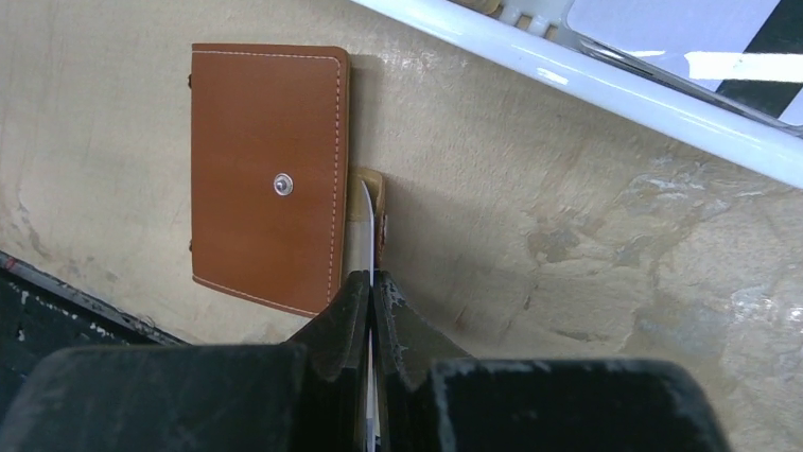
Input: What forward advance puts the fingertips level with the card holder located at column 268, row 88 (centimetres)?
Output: The forward offset of the card holder located at column 268, row 88 from the gripper's fingertips along the tool axis is 6.6 centimetres.
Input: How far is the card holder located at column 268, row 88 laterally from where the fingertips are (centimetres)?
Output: To line the gripper up with the card holder located at column 268, row 88, it needs to move 3.9 centimetres left.
